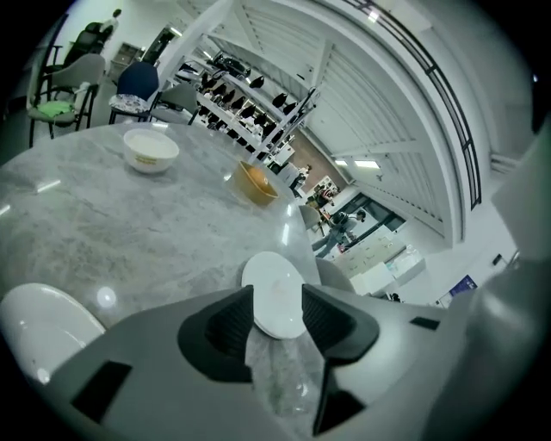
Query: Check which of the plate located at [274, 289] and point [231, 306] is farther from the camera.
A. point [231, 306]
B. the plate located at [274, 289]
Result: B. the plate located at [274, 289]
Query: What's the 3D distance point [318, 303] to the plate located at [274, 289]?
A. 285 millimeters
B. 151 millimeters
C. 540 millimeters
D. 1022 millimeters
Result: B. 151 millimeters
Query: depth from camera for point [318, 303]
A. 71 millimeters
B. 16 millimeters
C. 33 millimeters
Result: A. 71 millimeters
Query: I want the one farther from the camera, point [344, 180] or point [168, 228].
A. point [344, 180]
B. point [168, 228]
Result: A. point [344, 180]
Query: I wonder if point [357, 276] is further away from the camera than point [341, 245].
A. Yes
B. No
Result: B. No
Query: I want to know how far point [231, 306] is from point [341, 245].
A. 2065 millimeters
B. 4179 millimeters
Result: B. 4179 millimeters
